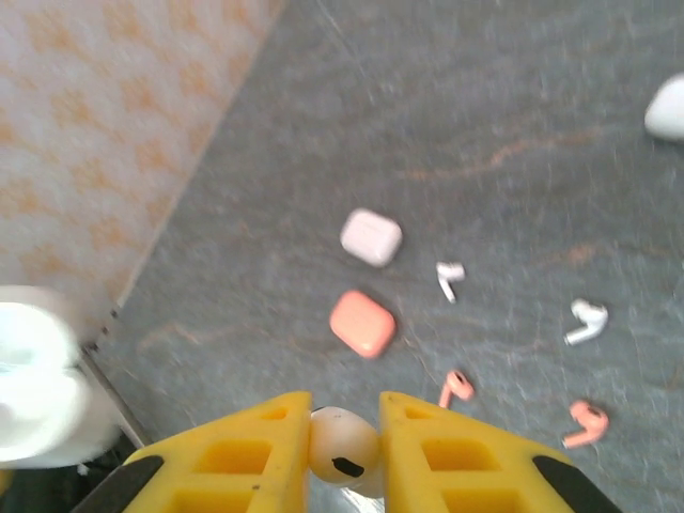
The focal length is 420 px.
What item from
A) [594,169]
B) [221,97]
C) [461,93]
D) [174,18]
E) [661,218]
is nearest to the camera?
[661,218]

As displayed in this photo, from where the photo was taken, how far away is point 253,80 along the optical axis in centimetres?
63.9

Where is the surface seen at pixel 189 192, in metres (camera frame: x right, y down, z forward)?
(-0.236, -0.091, 0.628)

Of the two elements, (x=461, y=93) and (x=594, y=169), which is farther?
(x=461, y=93)

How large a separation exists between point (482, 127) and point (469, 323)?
0.184m

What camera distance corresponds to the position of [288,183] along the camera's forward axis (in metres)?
0.511

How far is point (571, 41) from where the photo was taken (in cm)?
37.0

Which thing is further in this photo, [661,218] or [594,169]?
[594,169]

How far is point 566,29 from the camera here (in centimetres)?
37.7

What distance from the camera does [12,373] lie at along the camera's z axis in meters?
0.097

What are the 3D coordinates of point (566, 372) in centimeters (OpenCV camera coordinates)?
(15.2, 8.2, 28.5)

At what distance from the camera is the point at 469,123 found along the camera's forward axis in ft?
1.306

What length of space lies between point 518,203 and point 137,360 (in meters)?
0.509

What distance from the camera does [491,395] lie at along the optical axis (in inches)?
12.04

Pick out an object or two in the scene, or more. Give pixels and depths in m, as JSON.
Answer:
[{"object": "salmon-red rounded case", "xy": [361, 324], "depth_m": 0.365}, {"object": "pale rounded case", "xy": [372, 237], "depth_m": 0.389}, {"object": "tiny white stemmed plastic earbud", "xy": [344, 446], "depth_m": 0.082}]

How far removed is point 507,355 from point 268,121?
17.23 inches

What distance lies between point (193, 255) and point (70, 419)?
0.490 m

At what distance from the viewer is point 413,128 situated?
0.434 meters
